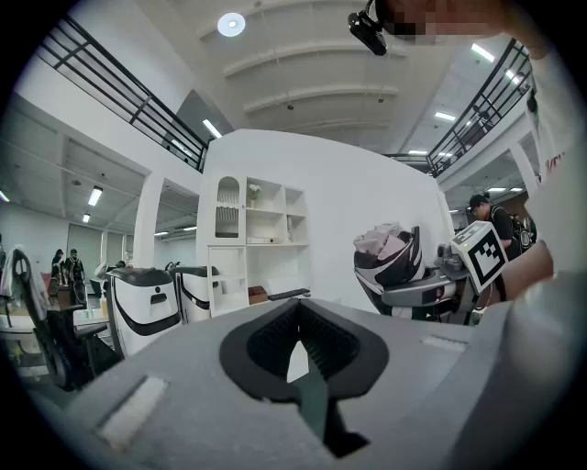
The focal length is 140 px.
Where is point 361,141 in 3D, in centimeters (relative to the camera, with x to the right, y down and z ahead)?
(260.8, -360.0, 458.2)

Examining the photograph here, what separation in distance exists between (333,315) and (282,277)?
1511 mm

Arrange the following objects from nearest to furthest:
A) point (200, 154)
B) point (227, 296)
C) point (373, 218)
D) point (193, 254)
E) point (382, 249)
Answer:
point (382, 249)
point (227, 296)
point (373, 218)
point (200, 154)
point (193, 254)

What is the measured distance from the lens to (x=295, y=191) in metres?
1.55

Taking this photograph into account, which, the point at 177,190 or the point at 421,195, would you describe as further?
the point at 177,190

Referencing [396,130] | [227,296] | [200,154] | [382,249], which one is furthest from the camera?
[396,130]

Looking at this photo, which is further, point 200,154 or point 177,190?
point 200,154

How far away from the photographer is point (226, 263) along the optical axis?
1.91 meters

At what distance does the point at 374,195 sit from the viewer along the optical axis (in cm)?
161.4

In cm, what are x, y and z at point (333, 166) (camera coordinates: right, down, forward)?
(52.3, -92.1, 177.6)

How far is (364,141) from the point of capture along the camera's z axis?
4555mm

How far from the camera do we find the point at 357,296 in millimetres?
1260

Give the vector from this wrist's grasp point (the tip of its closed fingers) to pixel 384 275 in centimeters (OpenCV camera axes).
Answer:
(11.3, 0.5, 5.6)

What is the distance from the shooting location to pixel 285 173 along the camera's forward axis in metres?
1.88

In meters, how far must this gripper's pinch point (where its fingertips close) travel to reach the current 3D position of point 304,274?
1.49

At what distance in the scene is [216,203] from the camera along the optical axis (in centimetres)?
100.3

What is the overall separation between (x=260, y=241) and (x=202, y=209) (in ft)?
5.58

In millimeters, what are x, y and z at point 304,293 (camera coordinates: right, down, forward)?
(86, 607, 1328)

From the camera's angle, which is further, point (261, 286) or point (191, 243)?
point (191, 243)

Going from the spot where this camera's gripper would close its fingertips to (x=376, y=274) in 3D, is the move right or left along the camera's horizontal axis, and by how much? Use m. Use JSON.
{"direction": "right", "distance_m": 0.104}

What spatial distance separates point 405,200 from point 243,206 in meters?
1.99

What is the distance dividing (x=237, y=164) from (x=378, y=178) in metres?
2.22

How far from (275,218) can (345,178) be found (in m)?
1.06

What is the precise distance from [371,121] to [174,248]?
388.09 inches

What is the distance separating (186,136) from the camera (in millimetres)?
2005

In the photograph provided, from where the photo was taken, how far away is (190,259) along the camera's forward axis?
197.73 inches

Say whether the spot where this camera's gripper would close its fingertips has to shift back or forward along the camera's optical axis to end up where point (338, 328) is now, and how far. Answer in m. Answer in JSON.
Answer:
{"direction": "back", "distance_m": 0.045}
